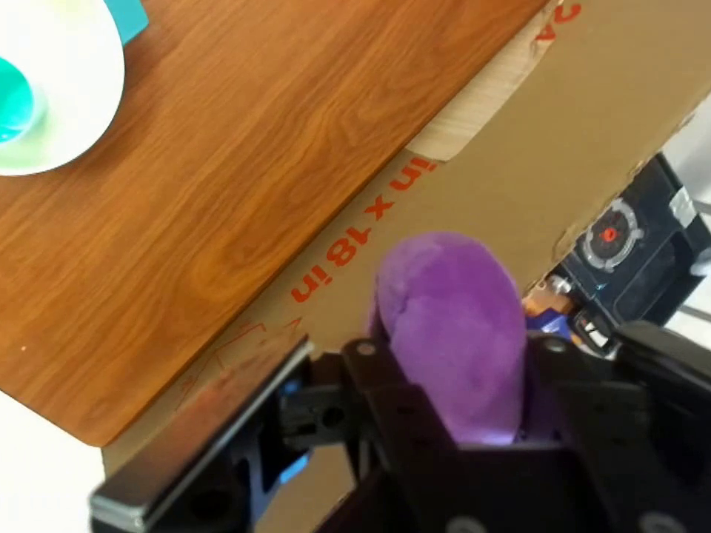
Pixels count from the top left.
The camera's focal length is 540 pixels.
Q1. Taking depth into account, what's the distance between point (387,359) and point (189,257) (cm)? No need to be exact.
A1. 30cm

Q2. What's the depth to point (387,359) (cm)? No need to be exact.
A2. 13cm

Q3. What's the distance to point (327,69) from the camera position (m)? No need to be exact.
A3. 0.41m

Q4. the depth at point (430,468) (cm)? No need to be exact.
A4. 8cm

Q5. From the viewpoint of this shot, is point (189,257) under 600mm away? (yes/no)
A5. yes

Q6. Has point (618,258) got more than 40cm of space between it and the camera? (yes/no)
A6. yes

